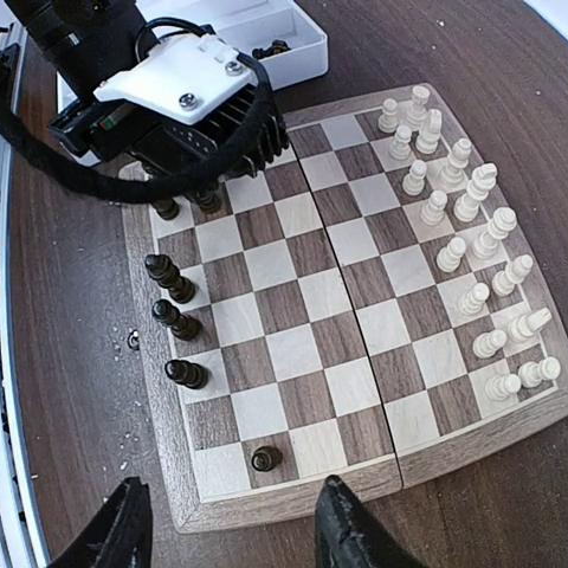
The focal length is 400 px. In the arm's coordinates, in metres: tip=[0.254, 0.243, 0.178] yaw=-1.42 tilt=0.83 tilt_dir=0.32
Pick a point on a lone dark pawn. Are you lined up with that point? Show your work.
Lone dark pawn: at (265, 457)
Spot straight below the gripper: (274, 466)
Gap right in the image ≈ -0.004 m
Gap up in the image ≈ 0.007 m
Image right, in the arm's axes = (cos(yaw), sin(yaw)) = (cos(-1.42), sin(-1.42)) = (0.150, -0.989)
Image up, in the arm's axes = (-sin(yaw), cos(yaw)) = (0.989, 0.150)
Move = gap right · image right + gap up · image up = -0.004 · (0.150, -0.989) + 0.007 · (0.989, 0.150) = (0.006, 0.005) m
Target = tip + move = (0.254, 0.243) + (0.006, 0.005) = (0.260, 0.248) m
Length of the move = √(0.006² + 0.005²) = 0.008 m
Lined up (within 0.02 m)? 0.008 < 0.02, so yes
